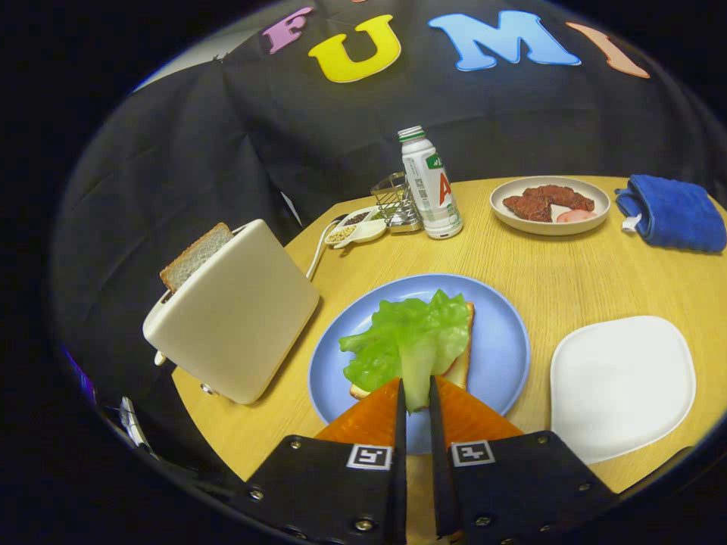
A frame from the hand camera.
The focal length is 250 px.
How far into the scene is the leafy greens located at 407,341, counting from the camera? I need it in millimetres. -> Somewhere near 164 millimetres.
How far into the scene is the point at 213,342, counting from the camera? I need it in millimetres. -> Somewhere near 218 millimetres.
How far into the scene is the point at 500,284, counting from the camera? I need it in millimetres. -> Somewhere near 255 millimetres.
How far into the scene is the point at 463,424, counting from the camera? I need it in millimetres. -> Somewhere near 79 millimetres.
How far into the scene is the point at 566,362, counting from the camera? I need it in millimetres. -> Somewhere near 137 millimetres.
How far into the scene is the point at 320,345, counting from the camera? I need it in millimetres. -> Somewhere near 246 millimetres.
